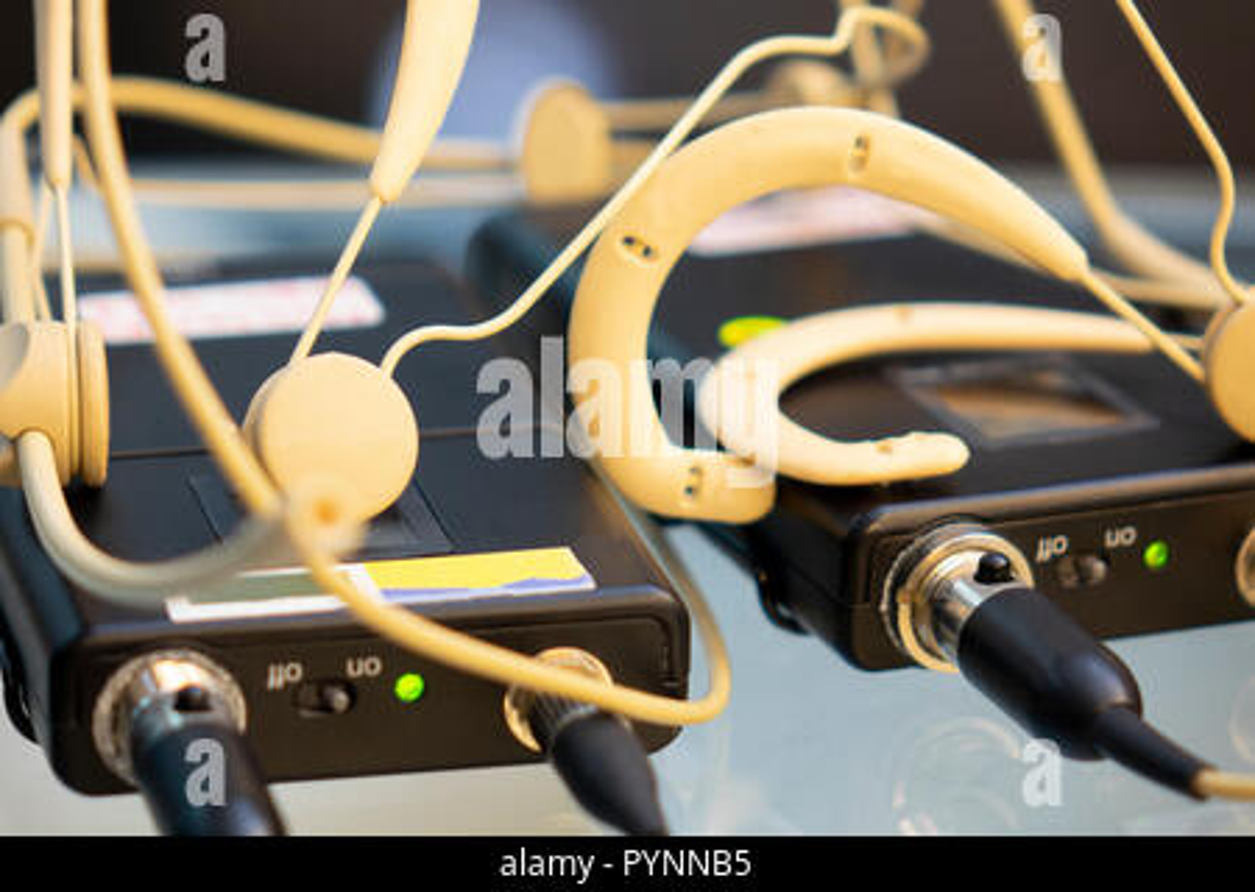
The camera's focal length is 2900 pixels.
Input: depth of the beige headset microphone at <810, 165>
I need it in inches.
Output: 12.3 in
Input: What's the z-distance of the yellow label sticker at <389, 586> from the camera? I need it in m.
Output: 0.296 m
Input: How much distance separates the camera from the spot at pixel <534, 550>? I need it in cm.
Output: 30.7 cm
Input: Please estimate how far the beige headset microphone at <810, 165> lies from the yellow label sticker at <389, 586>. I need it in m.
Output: 0.065 m
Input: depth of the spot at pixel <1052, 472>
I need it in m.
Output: 0.329 m
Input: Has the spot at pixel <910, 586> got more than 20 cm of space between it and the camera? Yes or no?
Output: yes
